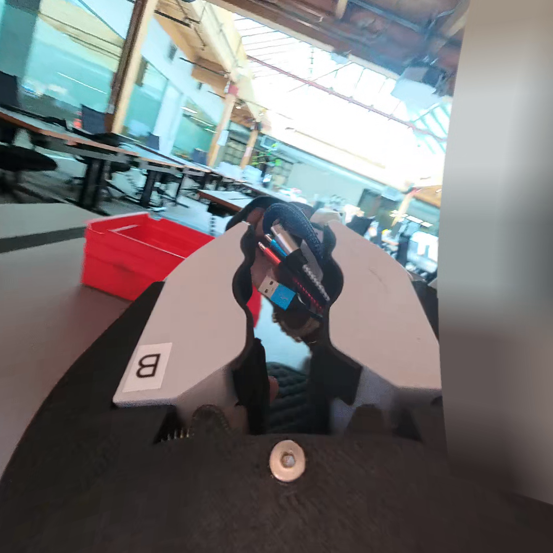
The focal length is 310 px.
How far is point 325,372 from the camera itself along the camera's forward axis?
0.079 metres

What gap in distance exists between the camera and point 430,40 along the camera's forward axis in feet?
11.033

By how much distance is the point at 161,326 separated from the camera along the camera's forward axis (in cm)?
8.1

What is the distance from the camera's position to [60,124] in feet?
7.753

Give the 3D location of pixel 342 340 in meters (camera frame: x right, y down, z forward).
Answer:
(0.016, 0.015, 0.075)

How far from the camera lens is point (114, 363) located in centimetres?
7.3

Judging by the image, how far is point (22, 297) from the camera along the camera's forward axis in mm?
419

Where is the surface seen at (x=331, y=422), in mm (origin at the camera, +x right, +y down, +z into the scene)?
(62, 158, 352)

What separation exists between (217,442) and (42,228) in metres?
0.765

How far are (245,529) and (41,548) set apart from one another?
27 mm

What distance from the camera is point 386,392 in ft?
0.213

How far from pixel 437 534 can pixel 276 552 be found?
0.072 ft

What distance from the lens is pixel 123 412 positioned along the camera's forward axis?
2.55 inches

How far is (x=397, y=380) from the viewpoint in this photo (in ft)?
0.217

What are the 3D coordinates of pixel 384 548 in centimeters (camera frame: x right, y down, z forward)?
(1.5, 3.6, 4.4)
